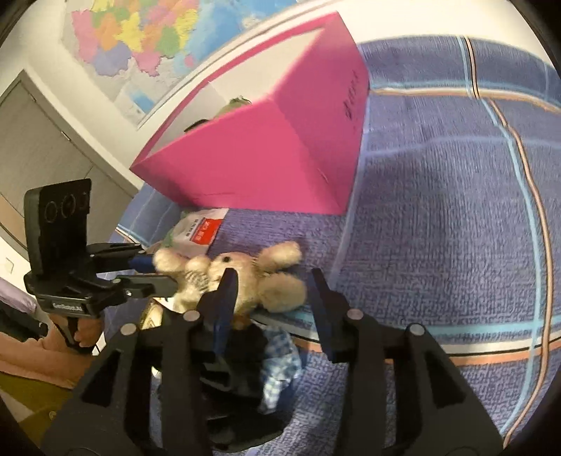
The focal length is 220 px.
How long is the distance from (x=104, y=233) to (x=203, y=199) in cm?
142.4

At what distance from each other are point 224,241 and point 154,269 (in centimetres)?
7.8

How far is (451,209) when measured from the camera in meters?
0.110

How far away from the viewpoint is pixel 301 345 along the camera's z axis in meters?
0.120

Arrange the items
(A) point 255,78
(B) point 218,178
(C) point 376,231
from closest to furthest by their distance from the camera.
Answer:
(C) point 376,231 → (B) point 218,178 → (A) point 255,78

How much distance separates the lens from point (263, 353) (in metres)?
0.102

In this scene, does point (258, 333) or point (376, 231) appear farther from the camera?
point (376, 231)

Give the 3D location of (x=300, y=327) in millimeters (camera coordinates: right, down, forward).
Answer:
(18, 69, 128)

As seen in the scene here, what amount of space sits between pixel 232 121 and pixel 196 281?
11.3 centimetres

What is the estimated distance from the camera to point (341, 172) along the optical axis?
0.150m

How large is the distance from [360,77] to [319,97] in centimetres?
14.1

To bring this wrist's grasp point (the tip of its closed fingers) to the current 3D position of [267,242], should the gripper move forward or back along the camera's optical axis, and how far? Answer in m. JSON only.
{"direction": "forward", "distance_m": 0.057}

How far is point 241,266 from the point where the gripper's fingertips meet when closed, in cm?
2.8

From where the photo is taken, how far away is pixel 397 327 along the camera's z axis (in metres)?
0.095

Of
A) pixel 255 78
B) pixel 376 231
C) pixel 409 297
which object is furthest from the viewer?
pixel 255 78

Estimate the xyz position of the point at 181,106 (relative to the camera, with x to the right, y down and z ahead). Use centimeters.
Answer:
(-16.4, -20.6, 32.5)

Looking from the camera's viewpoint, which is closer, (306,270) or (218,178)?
(306,270)

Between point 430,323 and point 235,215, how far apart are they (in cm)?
20.4

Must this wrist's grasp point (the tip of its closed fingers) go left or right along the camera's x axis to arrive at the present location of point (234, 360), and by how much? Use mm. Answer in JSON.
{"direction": "left", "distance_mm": 21}

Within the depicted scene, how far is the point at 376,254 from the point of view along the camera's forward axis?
0.128 m

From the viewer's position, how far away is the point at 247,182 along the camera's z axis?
6.79 inches

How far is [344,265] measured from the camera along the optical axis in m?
0.137

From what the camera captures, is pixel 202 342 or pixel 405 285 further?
pixel 405 285

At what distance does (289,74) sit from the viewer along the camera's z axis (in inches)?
3.73

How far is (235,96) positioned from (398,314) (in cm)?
43.4

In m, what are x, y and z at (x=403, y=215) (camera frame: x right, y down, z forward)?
(0.091, -0.004, 0.130)

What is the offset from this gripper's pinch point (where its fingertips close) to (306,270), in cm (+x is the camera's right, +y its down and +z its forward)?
(2.3, -0.1, 2.2)
